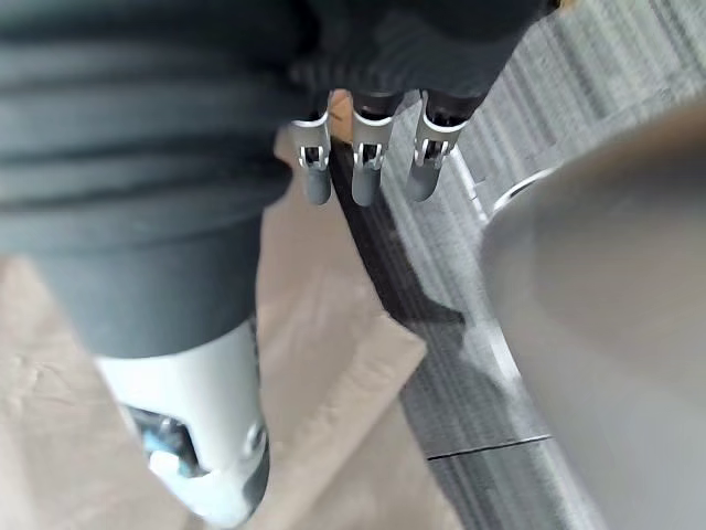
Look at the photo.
If I'm looking through this camera, how far away is the point at 75,215?
=> Maybe 47 mm.
the point at 650,504 or the point at 139,371 nearer to camera
=> The point at 139,371 is closer.
Distance of the point at 617,401 from the lens?
=> That's 125 mm.
